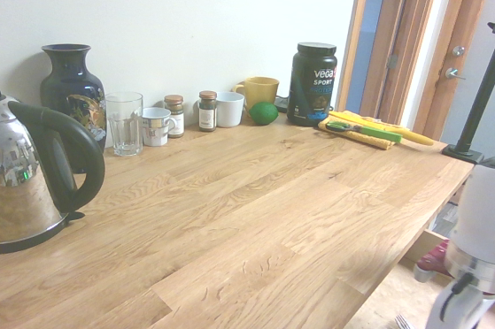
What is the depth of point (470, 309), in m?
0.450
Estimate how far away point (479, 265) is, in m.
0.450
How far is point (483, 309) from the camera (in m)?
0.503
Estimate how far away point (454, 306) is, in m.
0.444
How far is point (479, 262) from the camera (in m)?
0.451
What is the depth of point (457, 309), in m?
0.441
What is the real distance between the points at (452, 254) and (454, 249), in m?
0.010
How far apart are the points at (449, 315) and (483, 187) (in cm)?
17.0
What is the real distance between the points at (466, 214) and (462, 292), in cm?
10.4
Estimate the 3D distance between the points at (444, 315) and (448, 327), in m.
0.021
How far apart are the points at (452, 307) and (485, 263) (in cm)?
7.0
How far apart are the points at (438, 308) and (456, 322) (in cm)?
2.3
